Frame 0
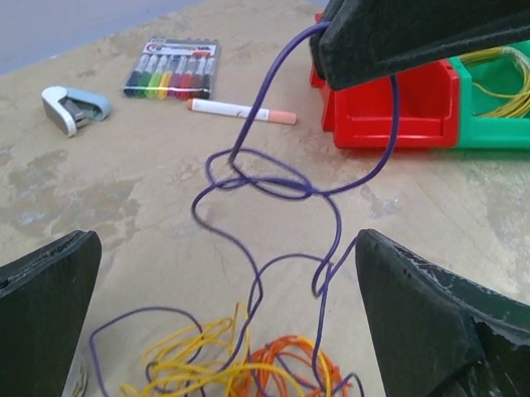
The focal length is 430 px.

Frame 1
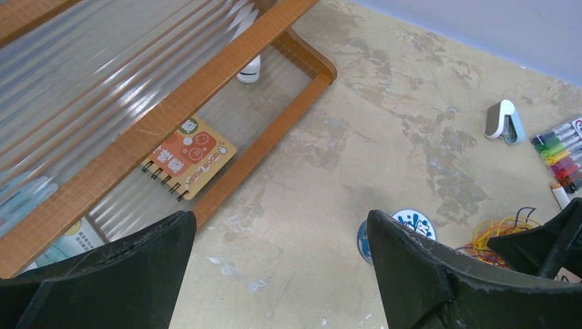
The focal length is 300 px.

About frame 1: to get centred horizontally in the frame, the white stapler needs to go left.
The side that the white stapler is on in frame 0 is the left.
